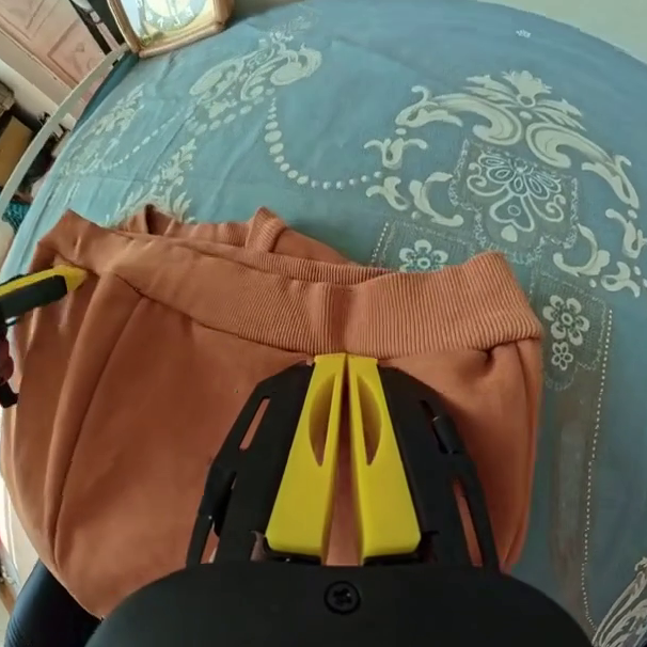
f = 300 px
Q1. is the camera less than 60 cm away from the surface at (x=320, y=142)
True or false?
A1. True

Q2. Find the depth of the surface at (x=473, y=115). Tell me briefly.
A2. Roughly 28 cm from the viewpoint.

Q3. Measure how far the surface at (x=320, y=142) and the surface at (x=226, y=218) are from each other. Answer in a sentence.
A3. It comes to 14 cm.

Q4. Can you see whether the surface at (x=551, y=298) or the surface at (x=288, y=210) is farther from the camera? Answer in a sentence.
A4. The surface at (x=288, y=210) is further away.

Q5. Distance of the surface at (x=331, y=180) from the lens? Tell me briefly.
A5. Looks like 30 cm.

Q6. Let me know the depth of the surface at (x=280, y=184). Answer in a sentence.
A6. It's 32 cm away.

